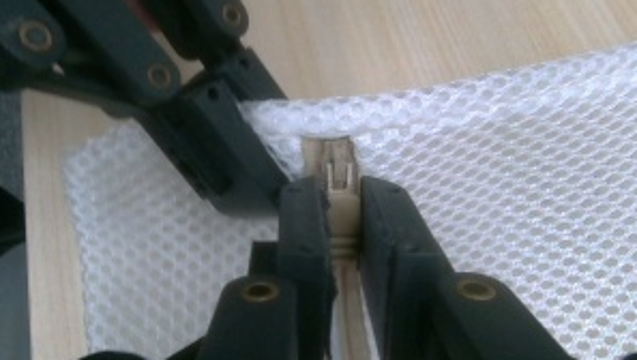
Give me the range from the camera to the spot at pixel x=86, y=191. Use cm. 14.8 cm
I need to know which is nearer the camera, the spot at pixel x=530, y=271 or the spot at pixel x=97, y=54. The spot at pixel x=97, y=54
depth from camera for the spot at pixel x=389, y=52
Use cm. 15.9 cm
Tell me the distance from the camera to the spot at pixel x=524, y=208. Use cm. 13.8 cm
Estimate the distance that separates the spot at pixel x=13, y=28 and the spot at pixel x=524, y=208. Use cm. 13.2 cm
